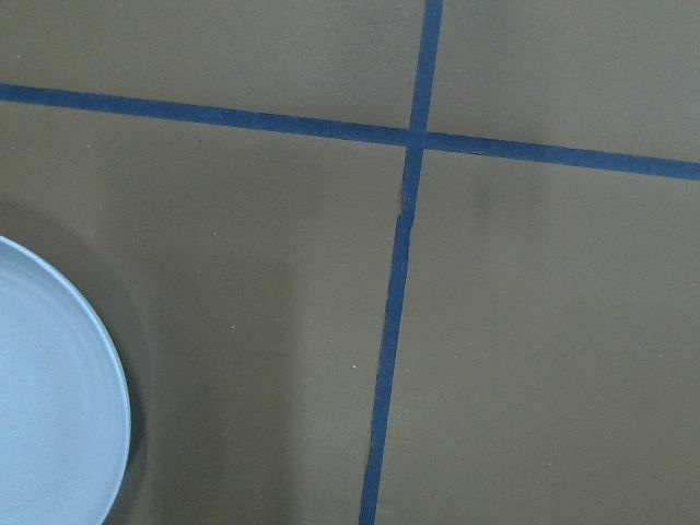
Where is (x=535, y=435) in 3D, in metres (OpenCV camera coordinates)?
(0.115, 0.109, 0.315)

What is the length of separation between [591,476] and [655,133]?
0.213 m

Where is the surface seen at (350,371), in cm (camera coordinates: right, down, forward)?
(-0.1, 6.8, 31.2)

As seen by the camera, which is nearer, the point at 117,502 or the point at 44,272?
the point at 44,272

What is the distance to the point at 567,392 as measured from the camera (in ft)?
1.025

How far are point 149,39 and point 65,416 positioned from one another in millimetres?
231

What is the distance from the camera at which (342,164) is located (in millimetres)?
301

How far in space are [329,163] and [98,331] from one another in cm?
16.2

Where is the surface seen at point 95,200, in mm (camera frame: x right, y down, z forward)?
(-154, -36, 304)

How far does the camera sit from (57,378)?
0.305 metres

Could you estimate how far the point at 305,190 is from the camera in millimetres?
302

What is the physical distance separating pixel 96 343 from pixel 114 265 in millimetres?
48

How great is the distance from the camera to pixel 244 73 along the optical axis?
0.296 m

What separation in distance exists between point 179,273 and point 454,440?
0.198 m

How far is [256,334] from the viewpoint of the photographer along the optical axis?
1.019 feet

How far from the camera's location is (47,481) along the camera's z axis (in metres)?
0.309

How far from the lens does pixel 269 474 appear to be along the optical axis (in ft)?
1.047

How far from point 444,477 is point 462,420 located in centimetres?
3.9

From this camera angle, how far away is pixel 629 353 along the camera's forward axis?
12.20 inches

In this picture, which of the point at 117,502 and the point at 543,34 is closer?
the point at 543,34
